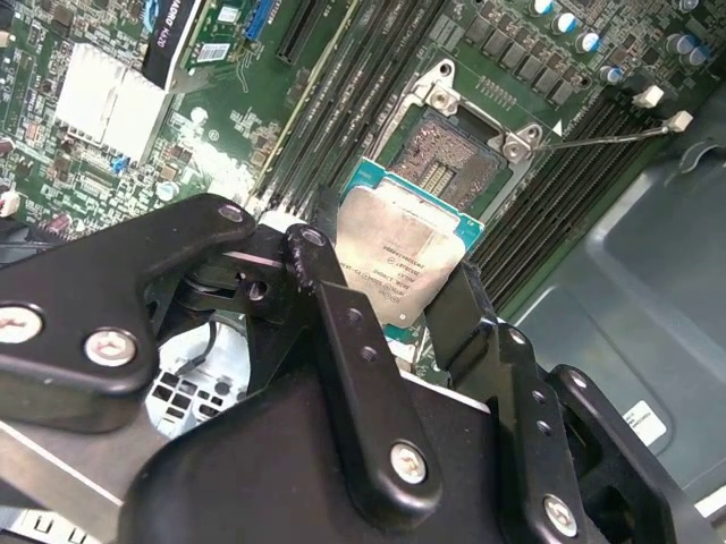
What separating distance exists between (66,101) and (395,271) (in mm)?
190

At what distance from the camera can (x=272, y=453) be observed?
6.2 cm

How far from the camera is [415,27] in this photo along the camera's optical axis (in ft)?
0.690

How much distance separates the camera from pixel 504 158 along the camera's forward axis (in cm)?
23.5

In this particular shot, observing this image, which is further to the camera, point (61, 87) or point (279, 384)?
point (61, 87)

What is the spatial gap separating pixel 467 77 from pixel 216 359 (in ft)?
0.790

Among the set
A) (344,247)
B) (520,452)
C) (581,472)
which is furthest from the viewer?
(344,247)

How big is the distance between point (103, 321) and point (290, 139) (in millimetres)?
184

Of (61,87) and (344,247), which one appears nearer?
(344,247)

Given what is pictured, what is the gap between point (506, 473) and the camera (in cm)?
7.7

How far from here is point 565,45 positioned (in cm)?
21.4

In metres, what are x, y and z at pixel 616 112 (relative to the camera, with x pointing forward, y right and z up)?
(0.226, 0.130, 0.079)

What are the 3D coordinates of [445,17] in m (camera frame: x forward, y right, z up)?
(0.209, 0.039, 0.118)

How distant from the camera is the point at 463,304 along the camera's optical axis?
0.140 metres

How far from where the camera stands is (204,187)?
0.247m

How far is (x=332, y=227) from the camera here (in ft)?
0.423

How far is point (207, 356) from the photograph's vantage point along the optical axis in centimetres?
31.3

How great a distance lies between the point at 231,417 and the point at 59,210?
0.815 ft

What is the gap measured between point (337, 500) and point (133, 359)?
0.034m

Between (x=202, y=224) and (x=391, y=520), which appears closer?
(x=391, y=520)

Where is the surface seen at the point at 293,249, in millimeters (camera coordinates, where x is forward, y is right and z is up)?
(107, -16, 4)

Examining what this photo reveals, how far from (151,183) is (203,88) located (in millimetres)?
61

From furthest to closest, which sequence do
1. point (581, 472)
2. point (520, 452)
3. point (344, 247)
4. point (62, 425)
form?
point (344, 247), point (581, 472), point (520, 452), point (62, 425)
